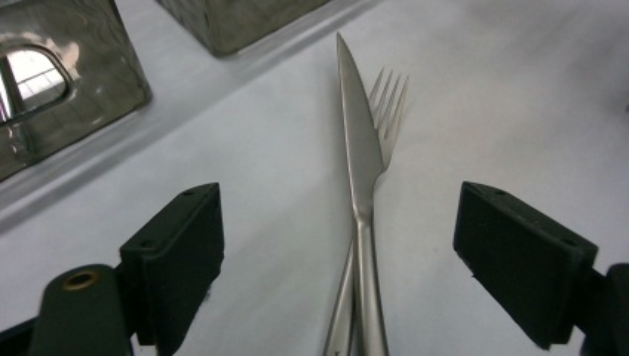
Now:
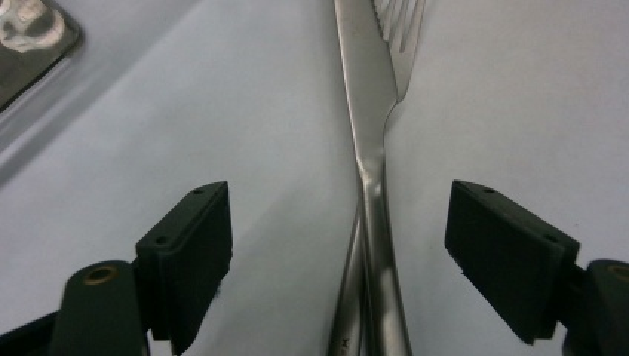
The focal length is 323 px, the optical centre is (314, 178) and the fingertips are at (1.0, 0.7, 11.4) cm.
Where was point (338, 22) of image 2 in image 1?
[344, 111]
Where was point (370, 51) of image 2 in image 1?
[364, 134]
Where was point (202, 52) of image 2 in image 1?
[240, 120]
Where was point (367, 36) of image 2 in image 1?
[363, 124]
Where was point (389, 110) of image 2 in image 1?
[376, 175]
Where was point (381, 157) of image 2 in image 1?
[371, 207]
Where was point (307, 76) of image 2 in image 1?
[316, 146]
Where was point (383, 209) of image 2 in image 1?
[371, 244]
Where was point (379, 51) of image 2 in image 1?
[370, 135]
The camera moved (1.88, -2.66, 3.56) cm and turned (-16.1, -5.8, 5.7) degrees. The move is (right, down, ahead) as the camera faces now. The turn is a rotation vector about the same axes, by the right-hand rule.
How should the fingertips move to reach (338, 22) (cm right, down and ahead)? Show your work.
Same point in image 1: (344, 111)
Lens distortion: small
Without the rotation = (344, 111) rotated by (16.1, 5.8, -5.7) degrees = (370, 1)
Shift in x = 370 - 338 = 32 px
Pixels from centre = 370 - 314 = 56 px
Depth = (focal length * move right - pixels from centre * move ahead) / shift = (323 * 1.88 - 56 * 3.56) / 32 = (607.24 - 199.36) / 32 = 407.88 / 32 = 12.7 cm
Right of the camera = (x - centre x) * depth / focal length = (338 - 314) * 12.7 / 323 = 0.9 cm
Down from the camera = (y - centre y) * depth / focal length = (22 - 178) * 12.7 / 323 = -6.1 cm
Offset = (right, down, depth) - fingertips = (0.9, -6.1, 12.7) - (1.0, 0.7, 11.4) = (-0.1, -6.8, 1.3) cm
Between the fingers? no
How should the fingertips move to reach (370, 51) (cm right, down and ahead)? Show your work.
Same point in image 1: (364, 134)
Lens distortion: small, but the point shifts too little to triangulate reliably
Estimated depth: about 12.7 cm
Right of the camera = (x - centre x) * depth / focal length = (370 - 314) * 12.7 / 323 = 2.2 cm
Down from the camera = (y - centre y) * depth / focal length = (51 - 178) * 12.7 / 323 = -5.0 cm
Offset = (right, down, depth) - fingertips = (2.2, -5.0, 12.7) - (1.0, 0.7, 11.4) = (1.2, -5.7, 1.3) cm
Between the fingers? no
